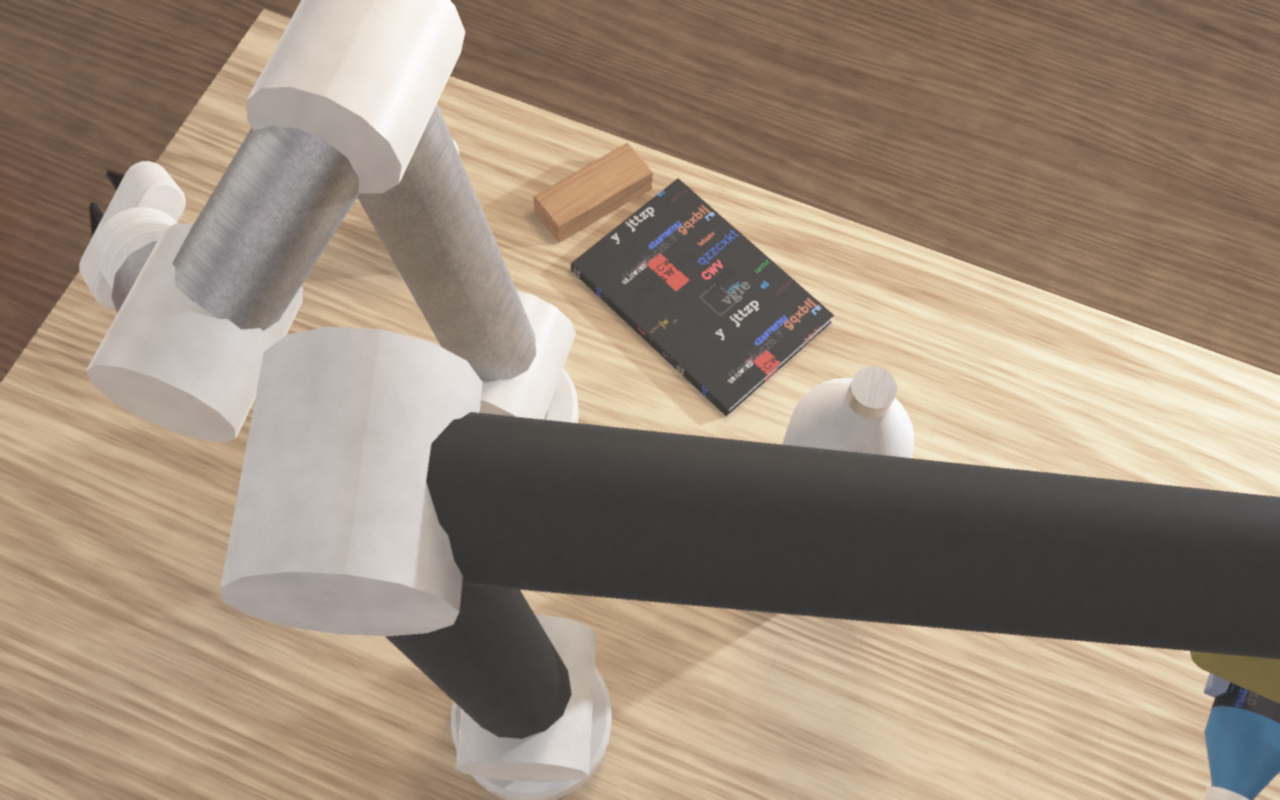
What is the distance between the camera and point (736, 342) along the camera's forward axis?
115.9 cm

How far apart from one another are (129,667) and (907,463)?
0.74 m

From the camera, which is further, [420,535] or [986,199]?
[986,199]

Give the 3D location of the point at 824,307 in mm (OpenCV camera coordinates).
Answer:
(172, -86, 1178)

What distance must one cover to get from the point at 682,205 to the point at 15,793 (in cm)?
76.1

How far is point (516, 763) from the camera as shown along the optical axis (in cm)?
88.2

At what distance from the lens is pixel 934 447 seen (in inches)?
44.79

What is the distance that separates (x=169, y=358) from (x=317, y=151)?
14.5 cm

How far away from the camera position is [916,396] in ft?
3.80

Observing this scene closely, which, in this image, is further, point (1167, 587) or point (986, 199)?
point (986, 199)

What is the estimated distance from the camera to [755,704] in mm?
1037

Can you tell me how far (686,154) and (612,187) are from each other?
3.170 feet

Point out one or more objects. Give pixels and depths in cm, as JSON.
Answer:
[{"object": "block", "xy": [593, 192], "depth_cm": 120.3}]

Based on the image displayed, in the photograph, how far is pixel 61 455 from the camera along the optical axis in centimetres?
110.7

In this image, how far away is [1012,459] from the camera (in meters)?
1.14

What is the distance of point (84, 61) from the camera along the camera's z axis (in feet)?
7.16

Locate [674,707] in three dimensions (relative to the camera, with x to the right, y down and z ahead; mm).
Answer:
(28, 251, 1033)

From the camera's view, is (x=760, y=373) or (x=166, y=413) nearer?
(x=166, y=413)
